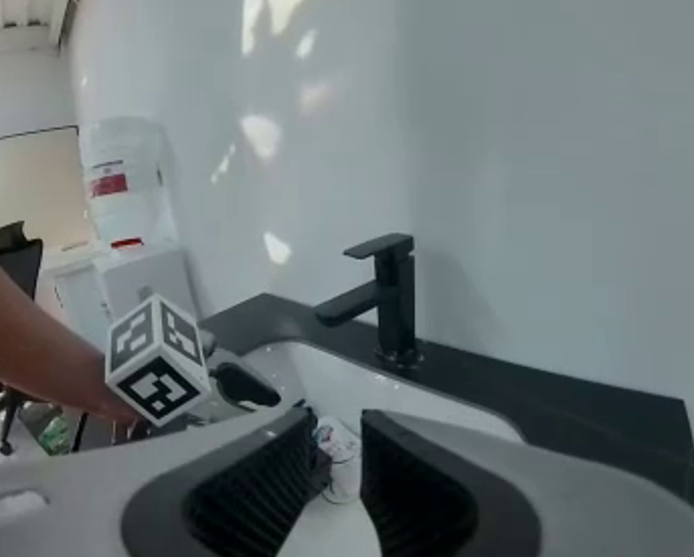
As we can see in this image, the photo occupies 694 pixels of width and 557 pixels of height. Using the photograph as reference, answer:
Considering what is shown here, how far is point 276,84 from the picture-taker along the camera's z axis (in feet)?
1.623

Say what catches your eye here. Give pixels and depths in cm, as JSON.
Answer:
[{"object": "small bottle", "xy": [330, 450], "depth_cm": 43.0}]

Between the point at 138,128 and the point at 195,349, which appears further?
the point at 138,128

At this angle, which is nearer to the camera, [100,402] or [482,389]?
[100,402]

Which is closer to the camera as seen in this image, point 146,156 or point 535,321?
point 535,321

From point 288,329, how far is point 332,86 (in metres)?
0.436

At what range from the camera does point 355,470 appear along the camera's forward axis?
405 mm

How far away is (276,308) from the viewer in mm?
654

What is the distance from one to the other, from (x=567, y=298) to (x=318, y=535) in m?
0.447

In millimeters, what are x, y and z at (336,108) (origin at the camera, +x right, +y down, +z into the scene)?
(-15, -270, 442)

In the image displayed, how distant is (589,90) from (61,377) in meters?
0.594

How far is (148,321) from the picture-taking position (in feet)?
0.786

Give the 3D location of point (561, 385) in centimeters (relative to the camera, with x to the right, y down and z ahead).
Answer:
(28.1, 14.5, 35.0)

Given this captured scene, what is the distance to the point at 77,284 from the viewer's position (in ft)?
4.155

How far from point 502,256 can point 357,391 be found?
288mm

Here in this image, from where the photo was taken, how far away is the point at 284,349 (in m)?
0.546

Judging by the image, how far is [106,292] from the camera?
803 mm

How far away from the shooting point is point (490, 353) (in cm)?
42.8
